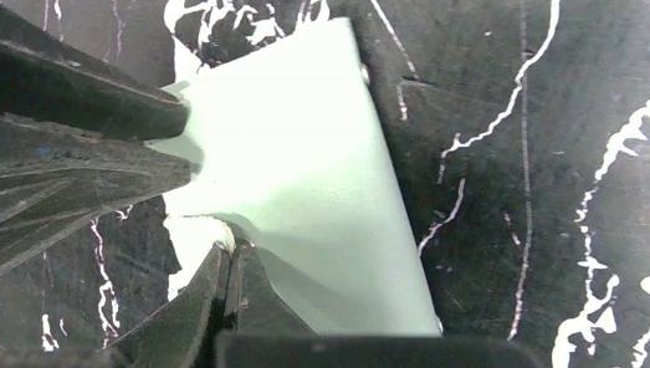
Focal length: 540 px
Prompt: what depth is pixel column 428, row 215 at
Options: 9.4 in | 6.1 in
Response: 6.1 in

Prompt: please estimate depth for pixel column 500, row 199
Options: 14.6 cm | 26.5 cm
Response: 14.6 cm

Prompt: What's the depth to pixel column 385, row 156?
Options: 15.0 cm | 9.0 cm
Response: 15.0 cm

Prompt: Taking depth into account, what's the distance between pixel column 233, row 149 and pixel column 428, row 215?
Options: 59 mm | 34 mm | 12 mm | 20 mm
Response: 59 mm

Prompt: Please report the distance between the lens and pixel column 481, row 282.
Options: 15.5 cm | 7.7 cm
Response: 15.5 cm

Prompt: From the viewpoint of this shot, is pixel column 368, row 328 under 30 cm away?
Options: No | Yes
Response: Yes

